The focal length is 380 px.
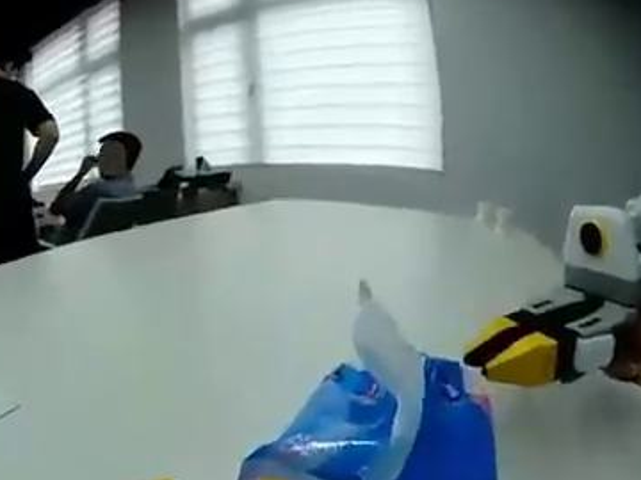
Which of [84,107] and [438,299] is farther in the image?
[84,107]

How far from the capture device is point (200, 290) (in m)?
0.471

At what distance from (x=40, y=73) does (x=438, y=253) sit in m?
4.531

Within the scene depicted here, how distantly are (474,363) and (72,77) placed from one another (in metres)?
4.042

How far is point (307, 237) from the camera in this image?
82.6 centimetres

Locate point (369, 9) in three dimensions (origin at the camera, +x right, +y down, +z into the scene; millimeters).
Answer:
(375, -1368, 1933)

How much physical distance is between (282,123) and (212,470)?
2.268 meters

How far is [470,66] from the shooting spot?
5.794 feet

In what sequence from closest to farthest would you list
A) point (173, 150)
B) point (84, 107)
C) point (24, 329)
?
point (24, 329) → point (173, 150) → point (84, 107)

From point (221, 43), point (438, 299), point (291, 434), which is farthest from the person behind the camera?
point (221, 43)

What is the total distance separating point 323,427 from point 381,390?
0.128 feet

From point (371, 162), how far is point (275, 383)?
6.385 feet

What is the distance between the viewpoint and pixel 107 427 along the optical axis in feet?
0.638

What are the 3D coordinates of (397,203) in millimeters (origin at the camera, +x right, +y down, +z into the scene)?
(435, -209, 2068)

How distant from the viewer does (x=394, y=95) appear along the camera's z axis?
6.519 feet

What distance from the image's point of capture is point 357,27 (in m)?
1.986

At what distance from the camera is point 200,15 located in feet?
7.640

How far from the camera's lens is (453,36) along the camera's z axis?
1769 millimetres

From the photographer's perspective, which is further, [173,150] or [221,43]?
[173,150]

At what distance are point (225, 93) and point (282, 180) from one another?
741 mm

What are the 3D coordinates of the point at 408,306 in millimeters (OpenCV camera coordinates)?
(109, 76, 445)

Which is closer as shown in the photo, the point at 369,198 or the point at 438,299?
the point at 438,299

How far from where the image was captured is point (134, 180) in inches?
108.29
